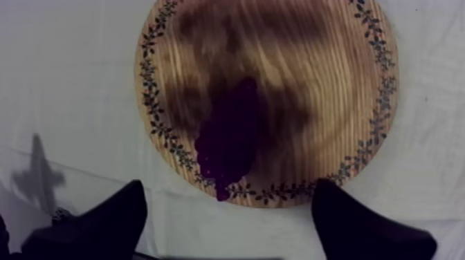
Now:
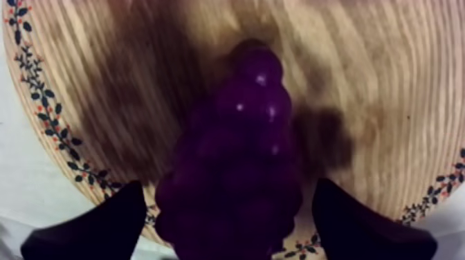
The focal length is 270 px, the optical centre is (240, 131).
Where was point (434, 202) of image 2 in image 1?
[349, 177]
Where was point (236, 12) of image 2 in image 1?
[244, 65]
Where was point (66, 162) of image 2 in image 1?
[150, 121]
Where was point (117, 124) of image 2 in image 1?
[185, 105]
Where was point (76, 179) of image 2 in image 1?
[152, 132]
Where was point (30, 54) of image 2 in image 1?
[150, 64]
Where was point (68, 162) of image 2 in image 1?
[151, 121]
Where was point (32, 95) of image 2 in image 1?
[143, 83]
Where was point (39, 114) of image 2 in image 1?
[144, 93]
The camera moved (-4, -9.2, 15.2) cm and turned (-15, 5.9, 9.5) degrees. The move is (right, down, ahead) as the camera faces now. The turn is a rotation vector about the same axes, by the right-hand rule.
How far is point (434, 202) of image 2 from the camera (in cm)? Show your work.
In image 1: (349, 177)
Lens distortion: too large to triangulate
Depth by eye ≈ 14.5 cm
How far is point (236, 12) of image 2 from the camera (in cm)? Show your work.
In image 1: (244, 65)
Lens distortion: too large to triangulate
Depth by eye ≈ 10.7 cm
